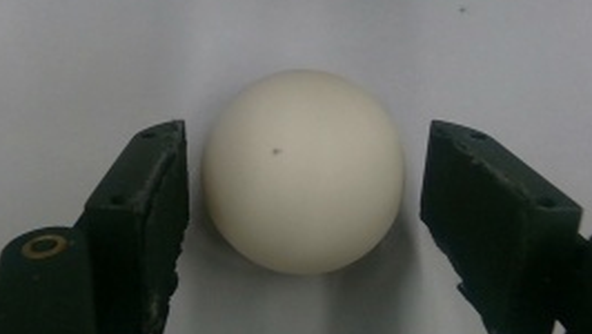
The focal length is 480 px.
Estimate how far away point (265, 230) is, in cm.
8.3
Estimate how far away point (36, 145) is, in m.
0.118
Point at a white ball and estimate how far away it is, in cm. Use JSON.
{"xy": [301, 159], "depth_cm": 8.0}
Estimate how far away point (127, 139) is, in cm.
11.9
